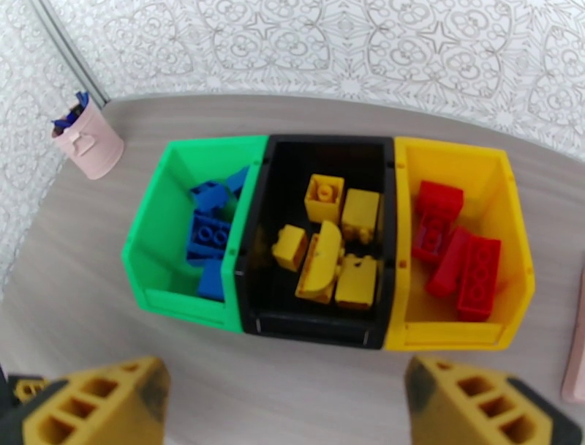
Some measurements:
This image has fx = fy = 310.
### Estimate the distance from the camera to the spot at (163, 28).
roughly 397 mm

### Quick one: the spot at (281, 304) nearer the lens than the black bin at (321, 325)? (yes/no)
no

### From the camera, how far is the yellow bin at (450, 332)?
roughly 206 mm

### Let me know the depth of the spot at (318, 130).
roughly 388 mm

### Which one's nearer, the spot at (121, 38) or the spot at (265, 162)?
the spot at (265, 162)

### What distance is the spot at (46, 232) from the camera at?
roughly 418 mm

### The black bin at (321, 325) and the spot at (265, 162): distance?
roughly 152 mm

